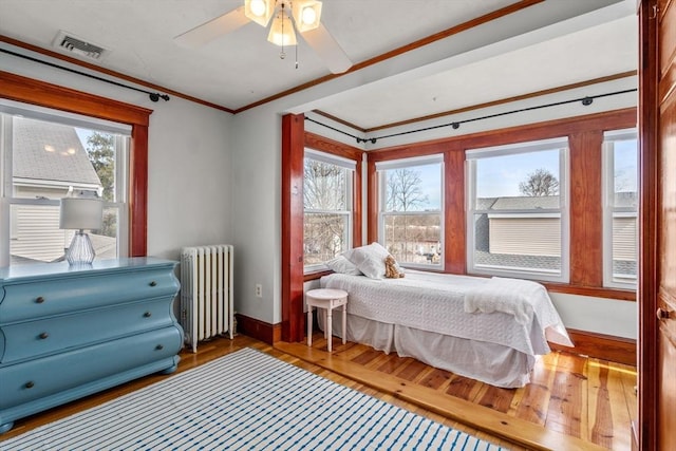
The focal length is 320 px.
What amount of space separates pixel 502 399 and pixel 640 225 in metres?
1.49

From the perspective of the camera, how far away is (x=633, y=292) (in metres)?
2.79

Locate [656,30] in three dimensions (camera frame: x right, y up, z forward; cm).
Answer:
(126, 77, 127)

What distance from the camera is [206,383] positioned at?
94.0 inches

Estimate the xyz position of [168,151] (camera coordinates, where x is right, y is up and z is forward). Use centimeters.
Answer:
(-161, 70, 307)

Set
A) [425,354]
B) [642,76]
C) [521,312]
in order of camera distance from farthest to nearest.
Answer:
1. [425,354]
2. [521,312]
3. [642,76]

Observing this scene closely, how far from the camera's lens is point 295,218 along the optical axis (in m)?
3.21

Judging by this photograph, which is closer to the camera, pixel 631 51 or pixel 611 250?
pixel 631 51

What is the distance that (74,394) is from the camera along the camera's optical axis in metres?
2.08

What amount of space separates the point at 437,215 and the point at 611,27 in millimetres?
2308

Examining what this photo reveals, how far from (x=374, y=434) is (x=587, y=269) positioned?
100 inches

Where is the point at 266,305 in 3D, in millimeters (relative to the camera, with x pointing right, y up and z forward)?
(-718, -809, 3246)

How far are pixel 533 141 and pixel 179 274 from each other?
3.81 meters

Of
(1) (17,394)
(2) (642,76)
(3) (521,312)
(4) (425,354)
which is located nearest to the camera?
(2) (642,76)

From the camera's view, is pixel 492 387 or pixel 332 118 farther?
pixel 332 118

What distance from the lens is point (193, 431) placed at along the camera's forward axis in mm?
1843

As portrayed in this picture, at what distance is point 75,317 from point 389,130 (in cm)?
376

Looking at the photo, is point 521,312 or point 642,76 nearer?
point 642,76

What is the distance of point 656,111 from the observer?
1260 millimetres

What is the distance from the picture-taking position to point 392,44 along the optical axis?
2248mm

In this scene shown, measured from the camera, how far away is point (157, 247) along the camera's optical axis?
3.02 meters

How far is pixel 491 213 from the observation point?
143 inches

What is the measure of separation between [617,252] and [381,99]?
2.62 m
